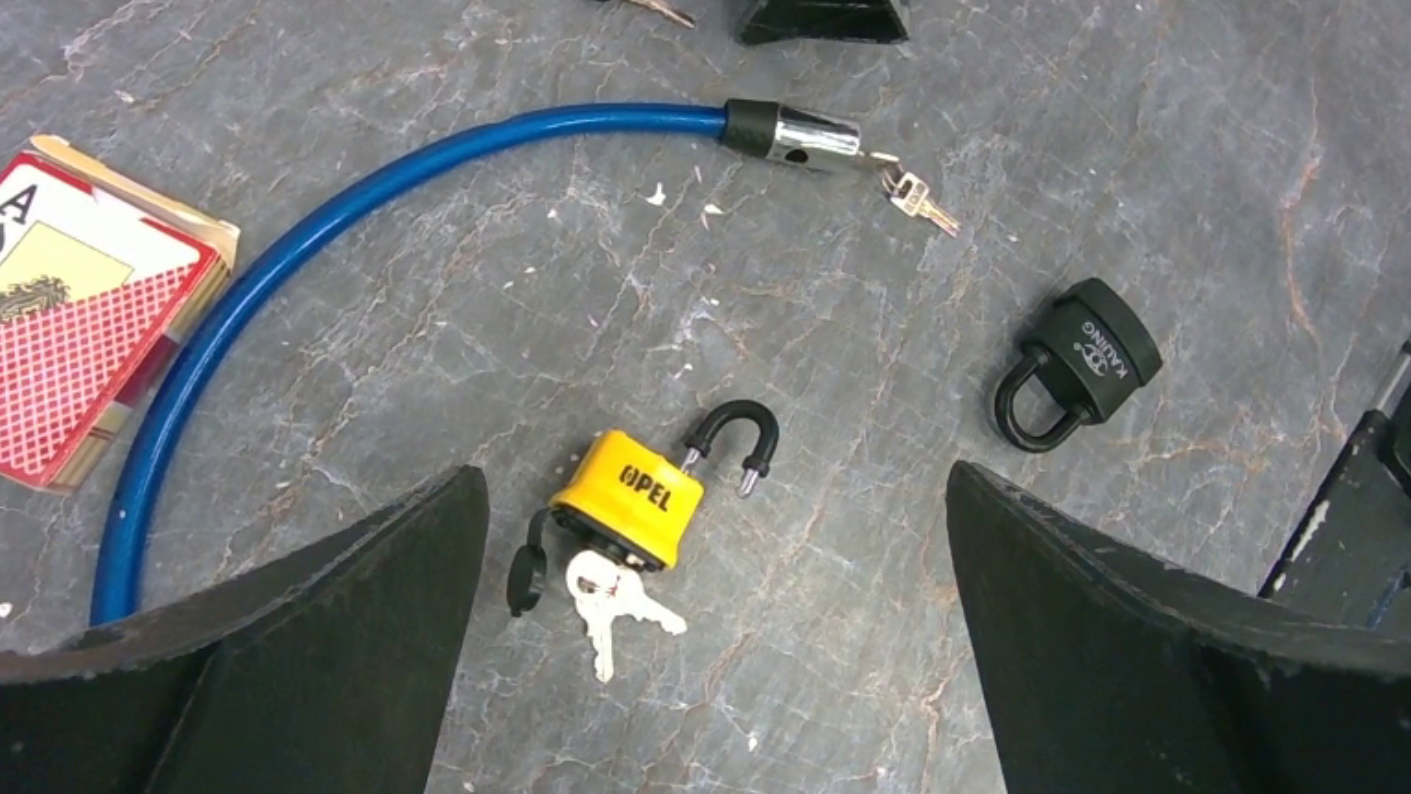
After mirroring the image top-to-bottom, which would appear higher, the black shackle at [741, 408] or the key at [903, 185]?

the black shackle

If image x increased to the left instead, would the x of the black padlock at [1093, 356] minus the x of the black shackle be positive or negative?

negative

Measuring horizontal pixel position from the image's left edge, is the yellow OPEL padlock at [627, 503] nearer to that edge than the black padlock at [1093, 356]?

yes

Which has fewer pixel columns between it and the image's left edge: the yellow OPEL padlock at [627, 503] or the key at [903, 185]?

the yellow OPEL padlock

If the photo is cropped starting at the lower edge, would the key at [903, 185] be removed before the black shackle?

no

